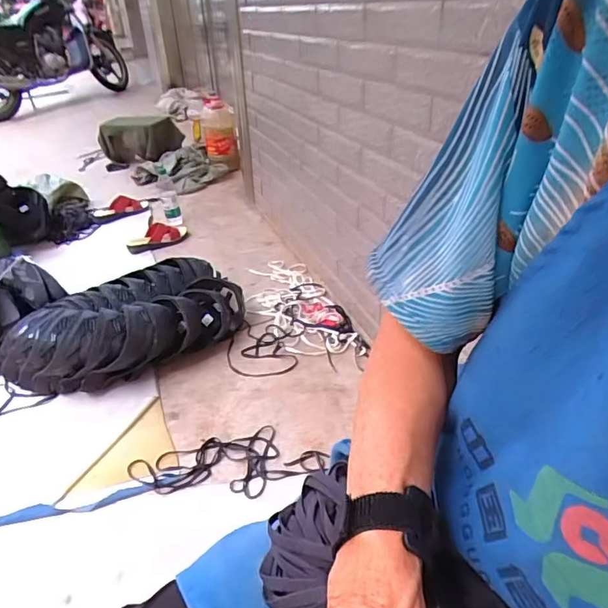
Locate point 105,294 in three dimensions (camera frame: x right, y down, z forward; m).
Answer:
(-0.541, -0.025, 1.297)

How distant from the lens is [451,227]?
0.272 metres

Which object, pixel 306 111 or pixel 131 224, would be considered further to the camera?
pixel 131 224

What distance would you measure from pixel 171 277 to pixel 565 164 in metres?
1.277

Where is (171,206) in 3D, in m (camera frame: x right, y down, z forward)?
(-0.563, -0.413, 2.034)

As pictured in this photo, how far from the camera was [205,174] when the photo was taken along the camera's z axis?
2.622 metres

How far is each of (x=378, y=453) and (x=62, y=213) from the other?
226.5 cm

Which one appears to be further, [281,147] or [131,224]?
[131,224]

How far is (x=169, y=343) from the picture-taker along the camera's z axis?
3.822 ft

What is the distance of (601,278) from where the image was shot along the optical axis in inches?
7.97

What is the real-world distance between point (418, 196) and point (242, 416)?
86.5 cm

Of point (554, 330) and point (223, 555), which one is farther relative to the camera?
point (223, 555)

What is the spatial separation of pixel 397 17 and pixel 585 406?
0.876 m

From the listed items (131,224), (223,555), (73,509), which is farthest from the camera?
(131,224)

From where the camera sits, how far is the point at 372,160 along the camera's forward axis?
3.417ft

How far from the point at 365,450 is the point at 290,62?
1451 millimetres

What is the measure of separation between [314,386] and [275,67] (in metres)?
1.091

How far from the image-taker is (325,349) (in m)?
1.246

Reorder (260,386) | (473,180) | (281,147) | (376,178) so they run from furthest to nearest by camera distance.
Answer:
(281,147)
(260,386)
(376,178)
(473,180)

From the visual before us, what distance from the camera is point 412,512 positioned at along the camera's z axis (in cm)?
25.2

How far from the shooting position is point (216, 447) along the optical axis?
3.215ft

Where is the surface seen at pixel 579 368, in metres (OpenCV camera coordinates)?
(0.123, 0.029, 0.215)

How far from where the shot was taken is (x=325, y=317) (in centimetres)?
133.8
